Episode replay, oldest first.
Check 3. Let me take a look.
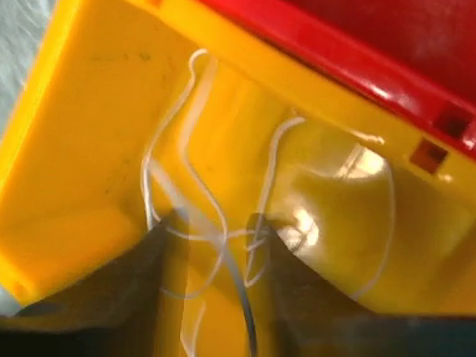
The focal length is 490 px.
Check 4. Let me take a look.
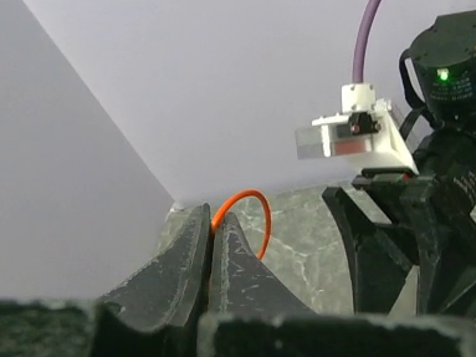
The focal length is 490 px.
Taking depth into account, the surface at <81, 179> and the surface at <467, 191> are 30.7 inches apart.
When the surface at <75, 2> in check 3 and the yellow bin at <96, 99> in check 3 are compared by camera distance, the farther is the yellow bin at <96, 99> in check 3.
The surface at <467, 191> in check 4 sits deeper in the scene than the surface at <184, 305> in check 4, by 10.6 inches.
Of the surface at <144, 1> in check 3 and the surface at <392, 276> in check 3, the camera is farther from the surface at <392, 276> in check 3.
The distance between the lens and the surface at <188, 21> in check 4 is 34.0 inches.
